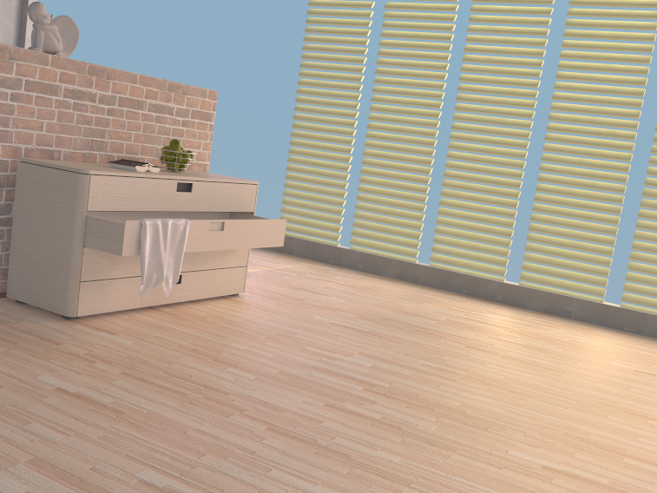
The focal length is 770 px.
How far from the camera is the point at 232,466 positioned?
1.95m

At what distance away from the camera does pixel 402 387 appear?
2.84 m

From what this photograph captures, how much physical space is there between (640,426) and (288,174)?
3639 mm

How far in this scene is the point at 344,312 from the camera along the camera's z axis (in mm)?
4023

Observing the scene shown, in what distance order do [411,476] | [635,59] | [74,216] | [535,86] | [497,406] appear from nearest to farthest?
[411,476] → [497,406] → [74,216] → [635,59] → [535,86]

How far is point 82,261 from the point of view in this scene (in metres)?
3.08

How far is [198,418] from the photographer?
224 centimetres

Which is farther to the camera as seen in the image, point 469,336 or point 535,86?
point 535,86

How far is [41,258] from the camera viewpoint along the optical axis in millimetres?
3155

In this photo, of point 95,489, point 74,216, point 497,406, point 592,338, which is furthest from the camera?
point 592,338

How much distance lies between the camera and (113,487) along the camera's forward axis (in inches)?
68.7

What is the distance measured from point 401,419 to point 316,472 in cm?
57

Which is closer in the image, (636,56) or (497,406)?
(497,406)

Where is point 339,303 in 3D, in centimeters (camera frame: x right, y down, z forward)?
(6, 32, 426)

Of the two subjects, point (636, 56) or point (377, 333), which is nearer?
point (377, 333)

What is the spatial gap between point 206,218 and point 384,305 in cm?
115

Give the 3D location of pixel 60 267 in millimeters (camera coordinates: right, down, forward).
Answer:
(-1078, 86, 3100)

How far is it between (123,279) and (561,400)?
186 cm

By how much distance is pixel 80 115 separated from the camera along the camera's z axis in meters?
3.52

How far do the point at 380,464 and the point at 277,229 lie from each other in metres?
1.93

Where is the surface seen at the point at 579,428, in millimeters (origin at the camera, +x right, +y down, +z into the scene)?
(870, 631, 2651)

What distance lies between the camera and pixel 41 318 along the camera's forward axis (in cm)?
309

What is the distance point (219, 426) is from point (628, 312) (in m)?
3.24
